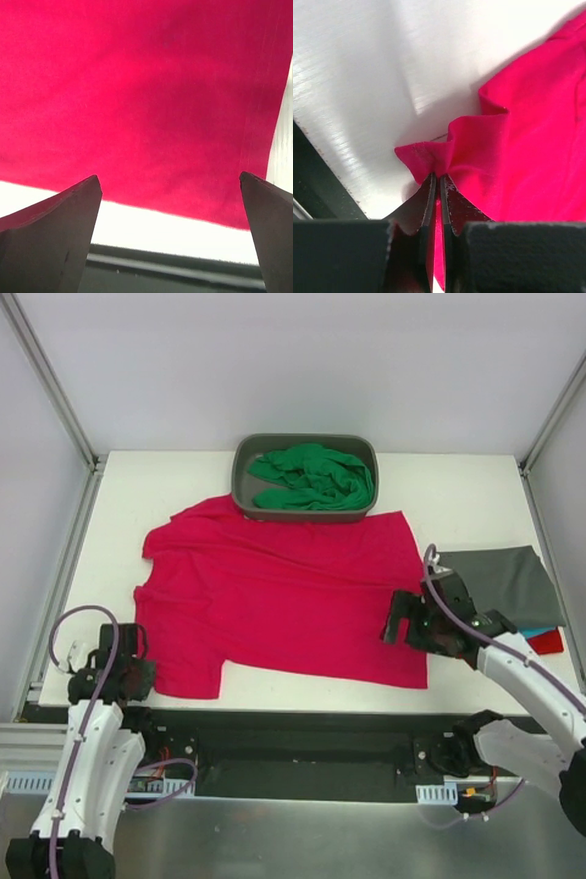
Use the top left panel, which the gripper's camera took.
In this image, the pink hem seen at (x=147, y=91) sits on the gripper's left.
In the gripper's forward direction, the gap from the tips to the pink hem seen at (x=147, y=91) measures 8.2 centimetres.
